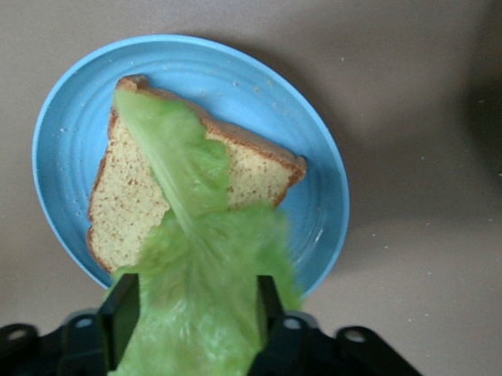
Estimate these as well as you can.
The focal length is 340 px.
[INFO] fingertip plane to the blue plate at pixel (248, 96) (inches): 1.1
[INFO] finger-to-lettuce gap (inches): 0.6
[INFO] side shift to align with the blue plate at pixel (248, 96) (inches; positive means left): -1.0
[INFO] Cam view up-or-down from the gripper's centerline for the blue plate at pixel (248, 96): up
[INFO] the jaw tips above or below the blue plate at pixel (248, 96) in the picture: below
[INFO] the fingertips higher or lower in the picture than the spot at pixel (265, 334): higher
